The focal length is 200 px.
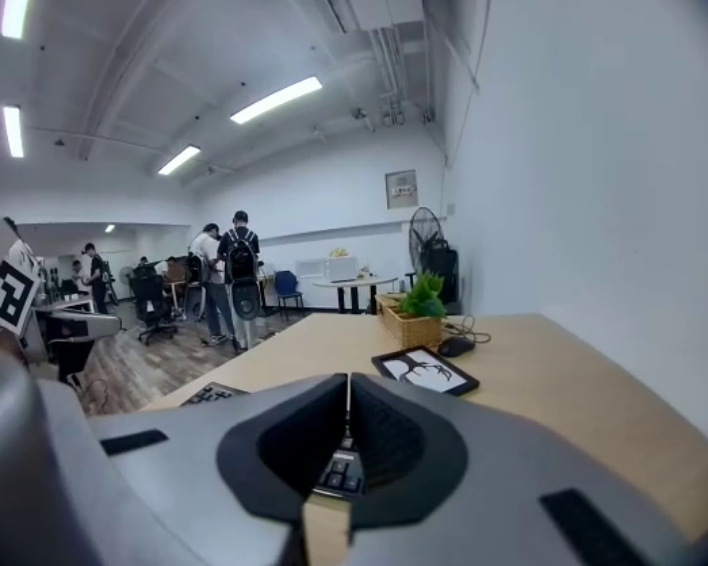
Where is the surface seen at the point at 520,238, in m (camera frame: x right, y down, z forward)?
(0.803, -0.204, 0.819)

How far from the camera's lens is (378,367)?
449 millimetres

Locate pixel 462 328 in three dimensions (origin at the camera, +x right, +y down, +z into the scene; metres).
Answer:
(0.361, 0.153, 0.635)

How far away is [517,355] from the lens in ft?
1.382

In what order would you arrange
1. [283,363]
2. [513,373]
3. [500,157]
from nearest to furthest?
[513,373] < [283,363] < [500,157]

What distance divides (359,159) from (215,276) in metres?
2.610

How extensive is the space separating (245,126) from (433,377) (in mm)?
3864

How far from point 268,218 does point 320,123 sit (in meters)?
1.870

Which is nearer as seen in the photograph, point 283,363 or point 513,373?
point 513,373

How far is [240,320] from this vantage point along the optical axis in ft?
6.958

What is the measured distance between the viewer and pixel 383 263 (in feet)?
10.081

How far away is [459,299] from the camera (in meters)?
2.439

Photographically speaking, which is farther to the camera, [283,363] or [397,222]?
[397,222]

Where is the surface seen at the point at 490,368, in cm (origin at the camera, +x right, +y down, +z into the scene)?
(30.7, 19.6, 39.8)

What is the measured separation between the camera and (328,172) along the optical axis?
9.881 ft

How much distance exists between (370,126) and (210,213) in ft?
12.797

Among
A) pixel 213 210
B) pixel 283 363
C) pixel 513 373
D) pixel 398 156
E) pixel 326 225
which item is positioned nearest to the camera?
pixel 513 373

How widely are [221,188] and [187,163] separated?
2.975ft

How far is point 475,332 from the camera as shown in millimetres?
594

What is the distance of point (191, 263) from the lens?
1.980 m

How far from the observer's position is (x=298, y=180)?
125.85 inches

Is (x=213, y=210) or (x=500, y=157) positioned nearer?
(x=500, y=157)

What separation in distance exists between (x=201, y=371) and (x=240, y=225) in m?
1.606
